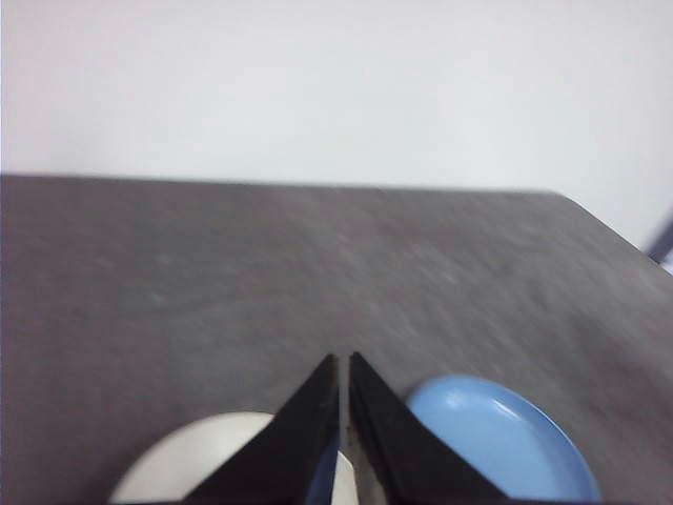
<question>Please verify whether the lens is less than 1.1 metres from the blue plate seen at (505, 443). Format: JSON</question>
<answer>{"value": true}</answer>
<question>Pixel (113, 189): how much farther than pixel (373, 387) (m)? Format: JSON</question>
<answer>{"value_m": 0.585}</answer>
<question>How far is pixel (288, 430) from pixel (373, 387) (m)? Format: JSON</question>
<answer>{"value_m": 0.023}</answer>
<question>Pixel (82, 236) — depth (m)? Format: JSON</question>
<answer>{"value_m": 0.592}</answer>
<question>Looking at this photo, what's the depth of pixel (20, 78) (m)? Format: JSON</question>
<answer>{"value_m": 0.587}</answer>
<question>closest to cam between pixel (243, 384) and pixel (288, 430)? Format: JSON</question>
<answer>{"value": "pixel (288, 430)"}</answer>
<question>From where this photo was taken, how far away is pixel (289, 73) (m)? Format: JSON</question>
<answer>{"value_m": 0.721}</answer>
